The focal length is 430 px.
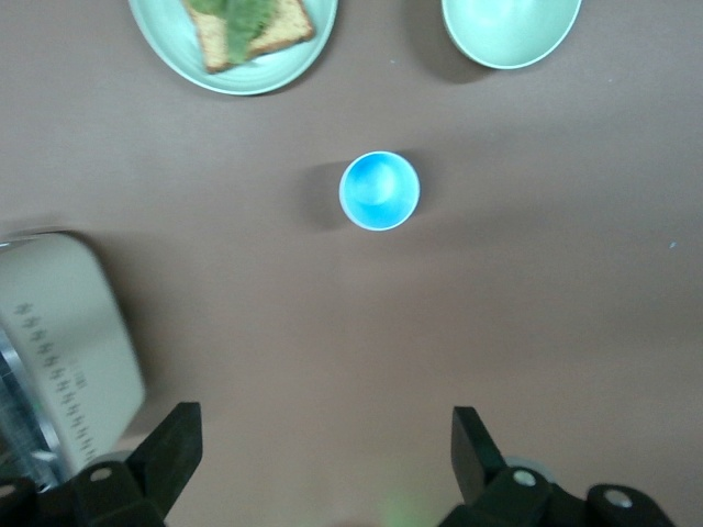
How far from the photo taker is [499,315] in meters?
0.56

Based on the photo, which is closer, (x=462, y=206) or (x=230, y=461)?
(x=462, y=206)

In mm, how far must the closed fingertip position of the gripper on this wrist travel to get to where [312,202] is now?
364

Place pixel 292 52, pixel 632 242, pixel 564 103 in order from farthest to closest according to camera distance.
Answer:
pixel 632 242
pixel 564 103
pixel 292 52

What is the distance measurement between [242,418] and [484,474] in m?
0.52

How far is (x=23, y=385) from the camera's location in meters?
0.35

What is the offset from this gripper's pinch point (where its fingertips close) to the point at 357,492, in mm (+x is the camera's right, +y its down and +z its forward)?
(14, 272, 467)

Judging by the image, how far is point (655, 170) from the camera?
0.51m

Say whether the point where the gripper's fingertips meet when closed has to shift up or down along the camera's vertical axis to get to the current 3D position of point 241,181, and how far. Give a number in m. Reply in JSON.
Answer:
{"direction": "up", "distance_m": 0.161}

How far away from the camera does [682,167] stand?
51.3 centimetres

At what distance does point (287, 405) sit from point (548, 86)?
510 millimetres

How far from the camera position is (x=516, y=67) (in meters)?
0.43

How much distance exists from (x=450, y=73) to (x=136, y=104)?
1.122 ft

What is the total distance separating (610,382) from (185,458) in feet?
2.08

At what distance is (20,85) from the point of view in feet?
1.44

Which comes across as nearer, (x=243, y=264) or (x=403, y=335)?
(x=243, y=264)

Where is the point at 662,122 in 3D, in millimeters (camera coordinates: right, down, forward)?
(361, -171, 495)

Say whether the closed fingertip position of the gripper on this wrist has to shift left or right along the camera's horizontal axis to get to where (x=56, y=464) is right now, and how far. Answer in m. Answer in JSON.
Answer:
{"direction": "left", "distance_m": 0.259}

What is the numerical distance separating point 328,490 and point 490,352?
312mm

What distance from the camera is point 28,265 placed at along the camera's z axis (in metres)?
0.40

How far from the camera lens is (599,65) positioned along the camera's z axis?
47.2 centimetres

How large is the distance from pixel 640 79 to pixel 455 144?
22.2 centimetres

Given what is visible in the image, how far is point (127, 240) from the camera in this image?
496 millimetres

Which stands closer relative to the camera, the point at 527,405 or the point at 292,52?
the point at 292,52

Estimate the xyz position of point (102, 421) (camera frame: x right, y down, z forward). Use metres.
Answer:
(-0.265, 0.161, 0.443)

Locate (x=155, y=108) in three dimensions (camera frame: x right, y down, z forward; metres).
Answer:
(-0.215, -0.173, 0.456)

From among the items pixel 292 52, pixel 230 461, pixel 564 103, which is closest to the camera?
pixel 292 52
